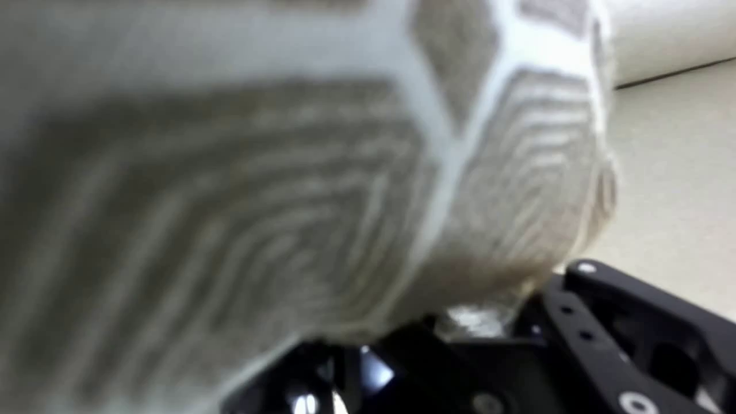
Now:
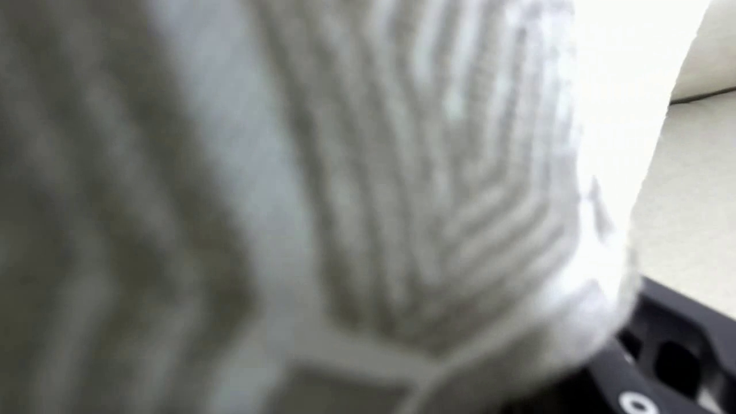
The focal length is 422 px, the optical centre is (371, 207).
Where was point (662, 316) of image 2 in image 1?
on the gripper
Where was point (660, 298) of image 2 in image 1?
on the gripper
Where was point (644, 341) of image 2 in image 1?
on the gripper
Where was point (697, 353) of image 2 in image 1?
on the gripper
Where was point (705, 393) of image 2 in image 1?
on the gripper
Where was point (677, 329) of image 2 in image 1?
on the gripper
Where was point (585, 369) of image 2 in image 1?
on the gripper
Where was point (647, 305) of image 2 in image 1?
on the gripper
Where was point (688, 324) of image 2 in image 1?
on the gripper
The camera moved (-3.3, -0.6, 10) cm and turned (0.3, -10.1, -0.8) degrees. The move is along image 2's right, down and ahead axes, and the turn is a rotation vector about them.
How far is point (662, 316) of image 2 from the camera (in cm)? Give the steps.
In image 1: it moves with the camera, so can't triangulate
Depth ~ 10.3 cm
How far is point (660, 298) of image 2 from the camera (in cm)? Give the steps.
In image 1: it moves with the camera, so can't triangulate
Depth ~ 10.8 cm
